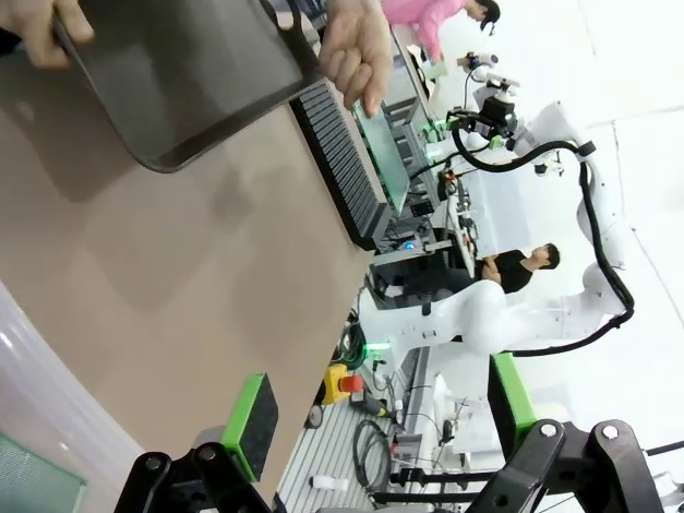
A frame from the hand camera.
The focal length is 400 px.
Looking at the spot at column 480, row 261 and the spot at column 190, row 425, what sits nearer the lens is the spot at column 190, row 425.
With the spot at column 395, row 460 set to zero depth, the spot at column 656, row 175 sits at 244.0 centimetres.
Looking at the spot at column 288, row 262 and the spot at column 100, row 16, the camera sits closer to the spot at column 100, row 16.
The range from the camera to the spot at column 549, row 19 is 309.6 centimetres.
The spot at column 549, row 19 lies at a distance from the spot at column 288, row 262 of about 408.3 centimetres.
